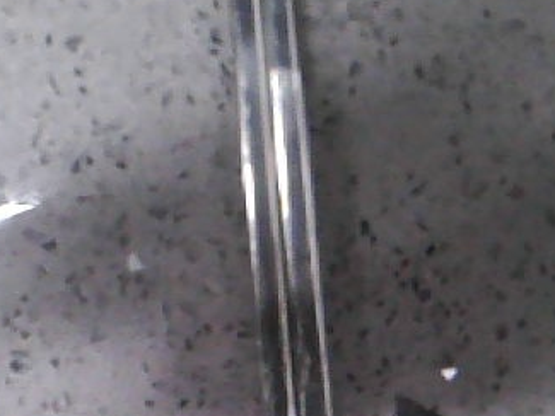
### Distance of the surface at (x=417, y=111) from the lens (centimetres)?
Its depth is about 13.8 centimetres.

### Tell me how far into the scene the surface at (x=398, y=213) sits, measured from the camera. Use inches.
Close to 5.6 inches.

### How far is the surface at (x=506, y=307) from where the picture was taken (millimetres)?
Estimated at 147 millimetres.

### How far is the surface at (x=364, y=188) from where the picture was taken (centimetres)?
Somewhere near 14.0 centimetres.

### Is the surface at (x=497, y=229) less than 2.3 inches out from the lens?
No

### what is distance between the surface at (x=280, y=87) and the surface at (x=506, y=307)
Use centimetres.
It comes to 5.5 centimetres.

